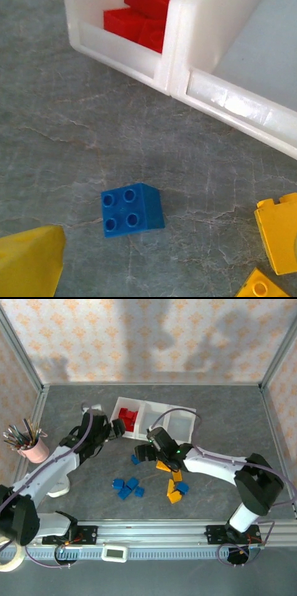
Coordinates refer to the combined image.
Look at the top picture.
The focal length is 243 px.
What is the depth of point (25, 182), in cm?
23.6
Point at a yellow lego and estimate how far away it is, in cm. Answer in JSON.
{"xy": [285, 230], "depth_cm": 14.4}
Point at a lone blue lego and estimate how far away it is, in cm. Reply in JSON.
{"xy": [132, 209], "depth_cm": 16.3}
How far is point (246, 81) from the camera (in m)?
0.21
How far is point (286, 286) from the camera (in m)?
0.16
